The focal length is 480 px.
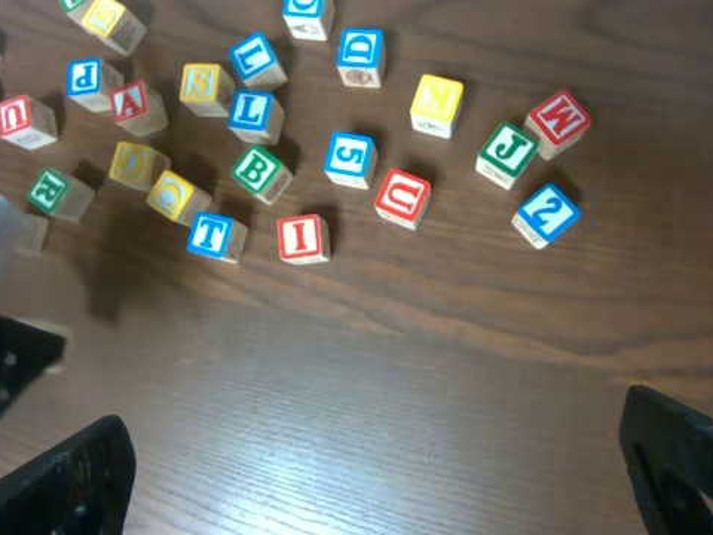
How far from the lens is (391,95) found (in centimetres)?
37.0

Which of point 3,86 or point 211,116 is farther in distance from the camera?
point 3,86

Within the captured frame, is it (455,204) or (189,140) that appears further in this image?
(189,140)

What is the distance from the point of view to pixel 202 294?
1.237 ft

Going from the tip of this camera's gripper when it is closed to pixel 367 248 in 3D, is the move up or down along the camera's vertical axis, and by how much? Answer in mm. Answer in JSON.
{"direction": "up", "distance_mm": 48}

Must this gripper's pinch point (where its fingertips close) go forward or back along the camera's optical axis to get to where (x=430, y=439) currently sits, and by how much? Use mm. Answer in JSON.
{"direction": "forward", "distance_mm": 240}

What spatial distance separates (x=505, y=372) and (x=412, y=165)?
0.163 m

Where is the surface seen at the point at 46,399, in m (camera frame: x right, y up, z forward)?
(-0.251, -0.107, 0.390)

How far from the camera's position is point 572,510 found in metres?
0.315

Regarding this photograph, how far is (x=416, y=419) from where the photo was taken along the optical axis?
0.338 m

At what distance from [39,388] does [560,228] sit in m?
0.418

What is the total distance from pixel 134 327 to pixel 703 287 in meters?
0.416

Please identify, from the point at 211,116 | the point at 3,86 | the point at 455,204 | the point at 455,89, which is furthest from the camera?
the point at 3,86

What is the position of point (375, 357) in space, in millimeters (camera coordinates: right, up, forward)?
(14, -65, 348)

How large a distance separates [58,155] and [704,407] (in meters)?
0.531

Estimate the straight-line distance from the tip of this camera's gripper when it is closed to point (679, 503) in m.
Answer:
0.057

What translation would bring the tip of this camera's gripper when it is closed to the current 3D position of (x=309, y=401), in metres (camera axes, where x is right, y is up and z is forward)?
(-0.034, -0.064, 0.258)

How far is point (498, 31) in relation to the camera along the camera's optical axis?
1.187ft

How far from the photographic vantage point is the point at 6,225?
24.9 centimetres

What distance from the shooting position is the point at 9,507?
65mm

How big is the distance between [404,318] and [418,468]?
0.341 feet

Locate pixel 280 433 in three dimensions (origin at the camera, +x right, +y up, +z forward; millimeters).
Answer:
(-56, -121, 354)

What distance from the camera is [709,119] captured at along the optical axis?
33.1cm

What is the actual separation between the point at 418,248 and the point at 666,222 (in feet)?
0.559

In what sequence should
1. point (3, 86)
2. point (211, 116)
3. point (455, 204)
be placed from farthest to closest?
point (3, 86), point (211, 116), point (455, 204)

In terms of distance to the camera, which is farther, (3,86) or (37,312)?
(3,86)

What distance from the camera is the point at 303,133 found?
1.241ft
